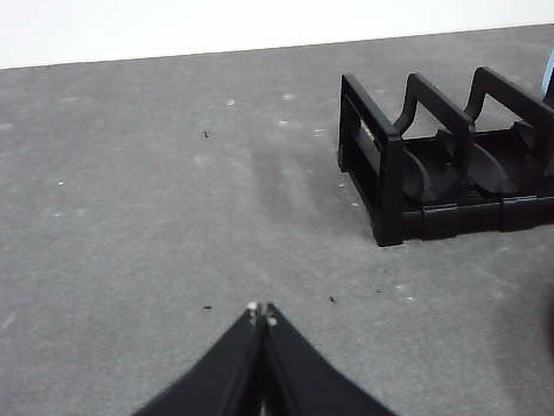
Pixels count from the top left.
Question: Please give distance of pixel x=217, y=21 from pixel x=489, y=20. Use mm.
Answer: around 389mm

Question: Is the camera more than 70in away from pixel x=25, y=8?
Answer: no

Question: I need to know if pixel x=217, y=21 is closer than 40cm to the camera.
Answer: no

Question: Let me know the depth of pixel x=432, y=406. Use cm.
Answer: around 24.4cm

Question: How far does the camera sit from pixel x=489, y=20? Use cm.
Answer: around 77.8cm

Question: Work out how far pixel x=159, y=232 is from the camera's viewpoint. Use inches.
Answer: around 14.6in

